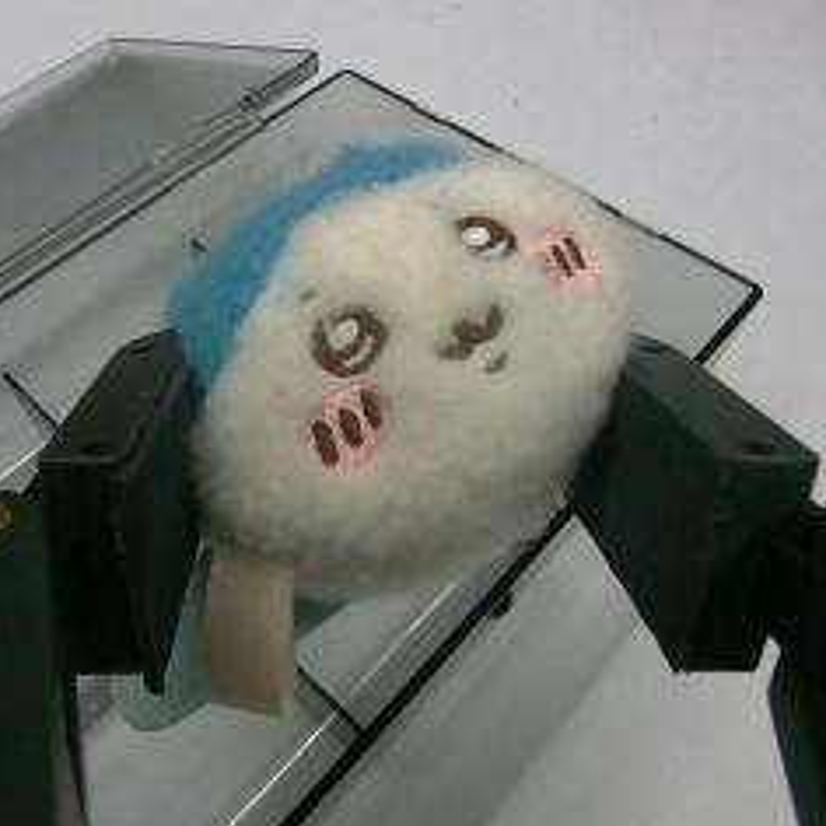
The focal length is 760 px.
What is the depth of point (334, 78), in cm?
20.6
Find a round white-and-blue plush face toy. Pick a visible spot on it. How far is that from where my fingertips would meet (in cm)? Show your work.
Where the fingertips would meet: pixel (405, 464), depth ≈ 11.2 cm
Round white-and-blue plush face toy: pixel (400, 316), depth ≈ 7.4 cm
Forward = object depth - fingertip depth = 7.4 - 11.2 = -3.8 cm
Right of the fingertips ≈ -0.4 cm
Down from the fingertips ≈ -1.7 cm
Straight-line distance = sqrt(forward^2 + right^2 + down^2) = sqrt((-3.8)^2 + (-0.4)^2 + (-1.7)^2) = 4.2 cm
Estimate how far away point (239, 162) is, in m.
0.199
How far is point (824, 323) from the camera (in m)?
0.209
